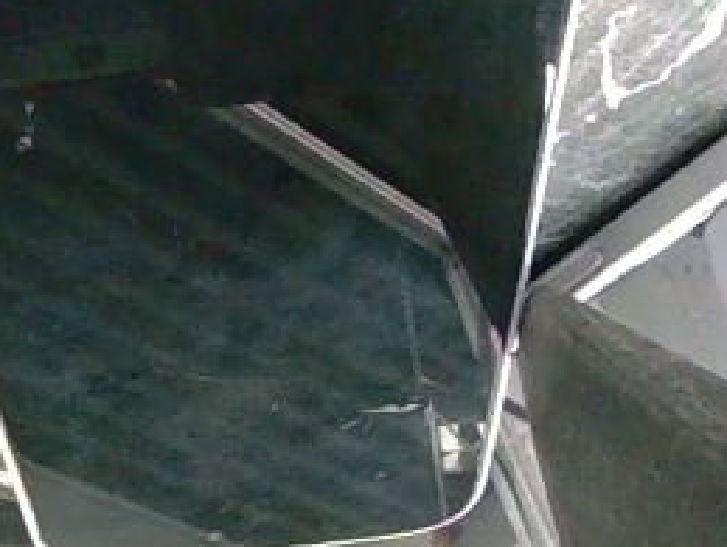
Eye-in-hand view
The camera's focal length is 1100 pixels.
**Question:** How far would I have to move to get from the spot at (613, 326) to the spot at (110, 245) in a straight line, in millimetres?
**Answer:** 58

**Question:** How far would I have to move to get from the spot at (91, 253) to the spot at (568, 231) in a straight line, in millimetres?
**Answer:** 71

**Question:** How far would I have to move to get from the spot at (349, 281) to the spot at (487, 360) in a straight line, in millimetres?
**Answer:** 29

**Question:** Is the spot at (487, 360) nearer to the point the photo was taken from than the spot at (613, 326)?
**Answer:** No.

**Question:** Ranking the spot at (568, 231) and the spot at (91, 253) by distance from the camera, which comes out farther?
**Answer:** spot at (568, 231)

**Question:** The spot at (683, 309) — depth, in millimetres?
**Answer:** 174

